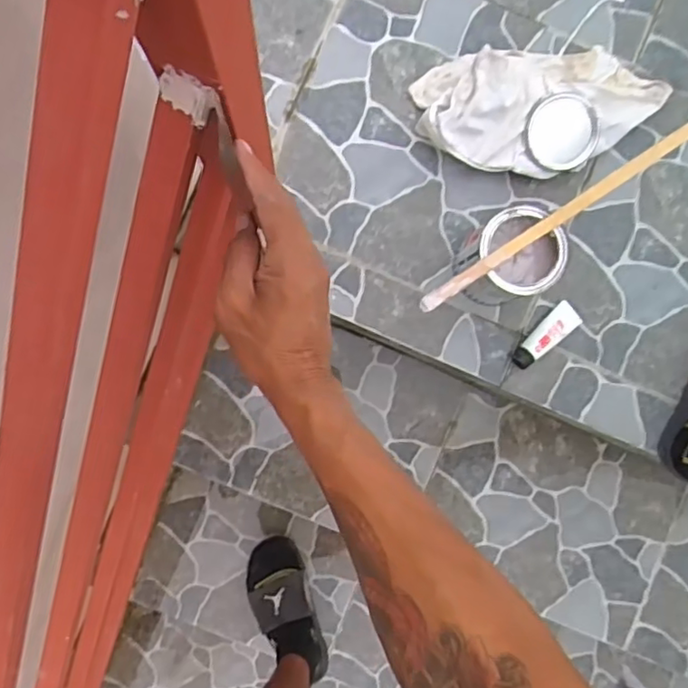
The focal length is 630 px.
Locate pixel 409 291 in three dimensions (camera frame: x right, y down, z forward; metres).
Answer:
(0.086, -0.069, 0.822)

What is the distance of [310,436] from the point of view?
0.38 metres

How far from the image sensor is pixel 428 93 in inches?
31.89

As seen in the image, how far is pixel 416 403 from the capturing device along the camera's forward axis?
0.97 meters

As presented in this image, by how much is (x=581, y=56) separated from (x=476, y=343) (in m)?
0.39

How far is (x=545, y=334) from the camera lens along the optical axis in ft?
2.64

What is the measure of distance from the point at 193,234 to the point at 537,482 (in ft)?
2.20

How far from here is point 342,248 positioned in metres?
0.82

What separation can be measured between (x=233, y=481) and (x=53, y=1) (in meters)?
0.79

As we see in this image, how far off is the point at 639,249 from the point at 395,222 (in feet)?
1.07

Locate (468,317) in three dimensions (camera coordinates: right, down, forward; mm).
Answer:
(164, -35, 826)

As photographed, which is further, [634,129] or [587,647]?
[587,647]

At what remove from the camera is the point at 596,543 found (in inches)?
38.32

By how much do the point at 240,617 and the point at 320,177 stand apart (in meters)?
0.78

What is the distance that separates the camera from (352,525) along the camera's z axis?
0.36 m

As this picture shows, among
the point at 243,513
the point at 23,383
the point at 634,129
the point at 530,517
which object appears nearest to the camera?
the point at 23,383

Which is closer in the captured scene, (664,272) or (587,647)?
(664,272)

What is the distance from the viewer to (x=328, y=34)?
0.83 meters

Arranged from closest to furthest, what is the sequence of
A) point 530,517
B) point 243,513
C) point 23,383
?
point 23,383 → point 530,517 → point 243,513

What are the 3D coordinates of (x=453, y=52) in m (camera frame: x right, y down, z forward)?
(0.145, -0.386, 0.829)

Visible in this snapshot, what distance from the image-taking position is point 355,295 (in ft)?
2.70

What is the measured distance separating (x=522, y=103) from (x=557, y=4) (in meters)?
0.17

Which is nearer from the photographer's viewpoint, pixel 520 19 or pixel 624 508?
pixel 520 19
